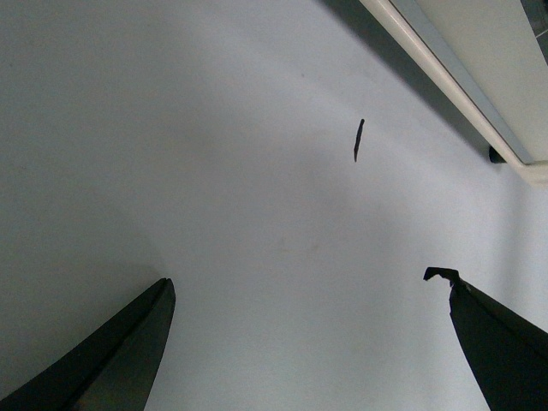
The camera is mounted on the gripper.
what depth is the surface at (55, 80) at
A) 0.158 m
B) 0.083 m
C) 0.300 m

B) 0.083 m

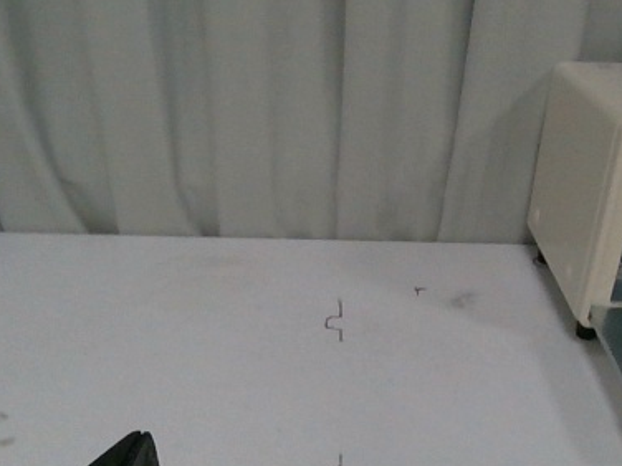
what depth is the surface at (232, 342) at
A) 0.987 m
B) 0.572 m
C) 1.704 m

B) 0.572 m

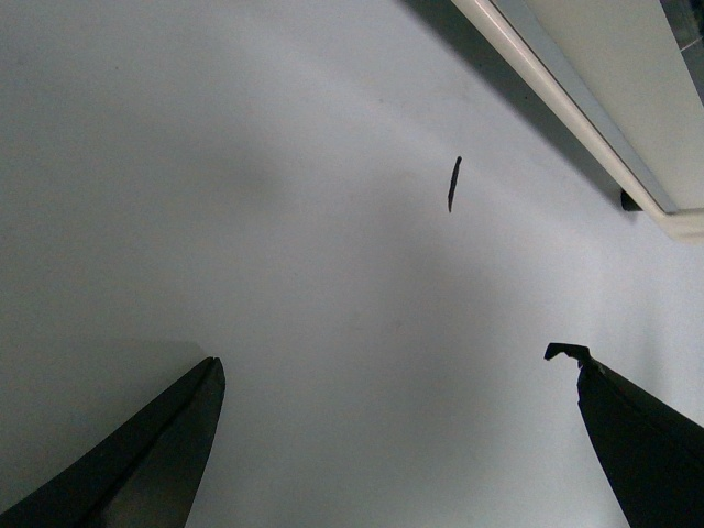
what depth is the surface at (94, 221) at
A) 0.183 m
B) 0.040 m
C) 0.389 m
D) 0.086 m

D) 0.086 m

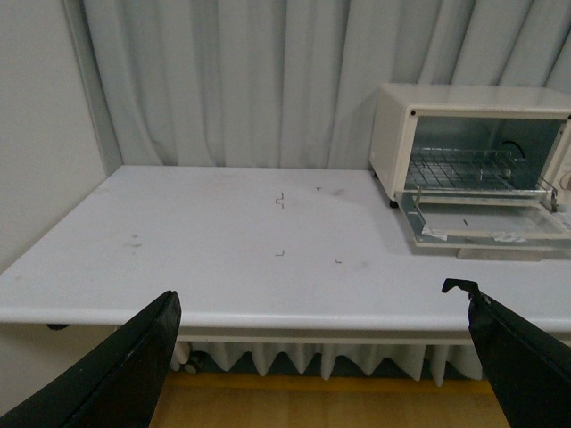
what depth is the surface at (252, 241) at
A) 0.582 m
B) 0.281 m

A) 0.582 m

